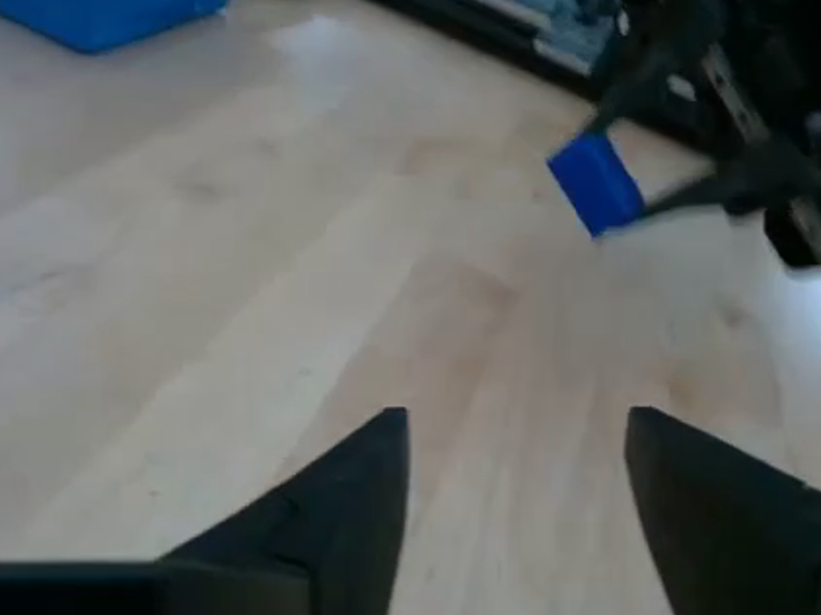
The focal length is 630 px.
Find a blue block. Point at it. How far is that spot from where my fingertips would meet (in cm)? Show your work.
Where the fingertips would meet: at (514, 429), depth ~ 11.0 cm
Blue block: at (596, 181), depth ~ 23.1 cm
Forward = object depth - fingertip depth = 23.1 - 11.0 = 12.1 cm
Right of the fingertips ~ 4.1 cm
Down from the fingertips ~ -6.9 cm
Total distance = sqrt(forward**2 + right**2 + down**2) = sqrt(12.1**2 + 4.1**2 + (-6.9)**2) = 14.5 cm
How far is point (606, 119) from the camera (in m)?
0.267
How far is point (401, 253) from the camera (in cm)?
29.1
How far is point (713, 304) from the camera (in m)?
0.349
